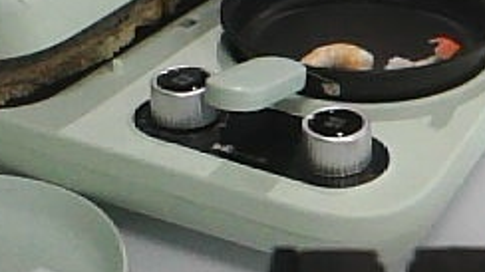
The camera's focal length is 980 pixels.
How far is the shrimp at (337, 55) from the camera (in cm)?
57.0
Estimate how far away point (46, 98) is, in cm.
50.1
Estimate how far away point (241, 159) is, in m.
0.454
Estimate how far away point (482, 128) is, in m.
0.500
